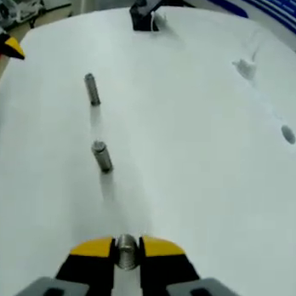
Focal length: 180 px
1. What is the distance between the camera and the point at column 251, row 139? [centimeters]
~25.8 centimeters
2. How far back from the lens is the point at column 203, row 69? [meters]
~0.340 meters
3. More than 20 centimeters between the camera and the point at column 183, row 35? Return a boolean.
True
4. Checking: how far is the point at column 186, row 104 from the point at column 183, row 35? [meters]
~0.289 meters
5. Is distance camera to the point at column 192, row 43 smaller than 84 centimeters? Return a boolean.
True
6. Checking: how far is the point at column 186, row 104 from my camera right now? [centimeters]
~28.2 centimeters
